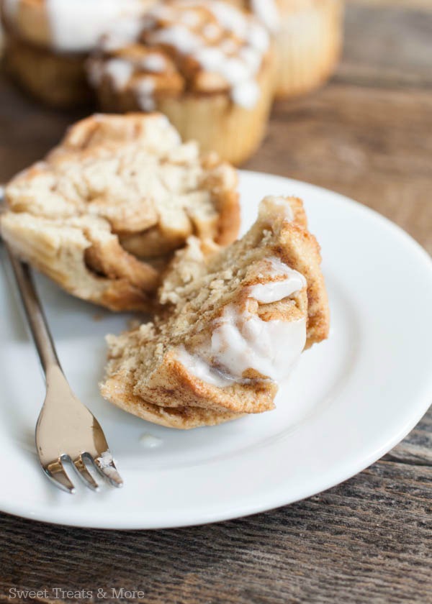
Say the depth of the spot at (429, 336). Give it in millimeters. 320 millimeters
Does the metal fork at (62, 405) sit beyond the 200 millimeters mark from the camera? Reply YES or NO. YES
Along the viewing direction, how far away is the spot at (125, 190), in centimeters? 35.2 centimeters
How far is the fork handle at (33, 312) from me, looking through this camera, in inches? 13.4 inches
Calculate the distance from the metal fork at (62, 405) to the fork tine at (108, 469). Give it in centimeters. 2.8 centimeters
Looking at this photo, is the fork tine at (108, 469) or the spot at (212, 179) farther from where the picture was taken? the spot at (212, 179)
